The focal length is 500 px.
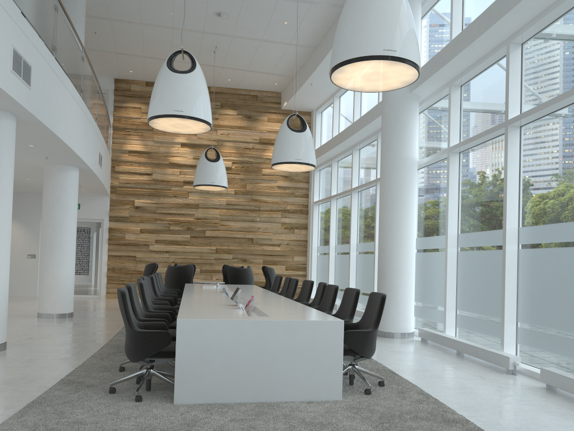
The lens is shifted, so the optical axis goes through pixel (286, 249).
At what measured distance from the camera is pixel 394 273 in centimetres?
863

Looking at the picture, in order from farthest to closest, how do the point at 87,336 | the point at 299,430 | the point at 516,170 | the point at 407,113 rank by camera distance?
the point at 407,113, the point at 87,336, the point at 516,170, the point at 299,430

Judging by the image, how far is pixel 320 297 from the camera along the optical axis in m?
7.25

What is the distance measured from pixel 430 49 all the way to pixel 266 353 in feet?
23.8

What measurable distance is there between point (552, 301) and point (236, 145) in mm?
11672

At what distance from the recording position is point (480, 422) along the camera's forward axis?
4046 millimetres

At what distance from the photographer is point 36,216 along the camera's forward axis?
581 inches

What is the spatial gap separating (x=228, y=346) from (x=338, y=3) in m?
8.65

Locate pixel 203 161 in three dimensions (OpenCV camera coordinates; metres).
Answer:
(-2.09, -2.21, 12.42)

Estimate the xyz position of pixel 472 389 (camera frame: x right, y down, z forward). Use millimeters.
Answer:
(1922, 1444, 5142)

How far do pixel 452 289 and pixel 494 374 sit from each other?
7.41ft

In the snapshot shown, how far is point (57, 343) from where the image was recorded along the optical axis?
709 centimetres

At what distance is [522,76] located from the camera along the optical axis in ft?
21.3

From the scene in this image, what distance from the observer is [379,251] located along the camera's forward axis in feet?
29.1

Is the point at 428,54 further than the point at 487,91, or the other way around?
the point at 428,54

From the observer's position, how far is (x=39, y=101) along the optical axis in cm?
678

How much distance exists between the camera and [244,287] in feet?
32.0

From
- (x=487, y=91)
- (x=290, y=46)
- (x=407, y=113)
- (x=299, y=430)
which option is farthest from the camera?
(x=290, y=46)

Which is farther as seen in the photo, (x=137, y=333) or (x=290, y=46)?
(x=290, y=46)

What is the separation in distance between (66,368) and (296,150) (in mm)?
5537

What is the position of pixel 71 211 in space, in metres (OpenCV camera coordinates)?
(-4.38, -0.78, 10.10)

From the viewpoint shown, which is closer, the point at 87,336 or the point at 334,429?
the point at 334,429

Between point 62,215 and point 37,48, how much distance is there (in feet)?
13.3
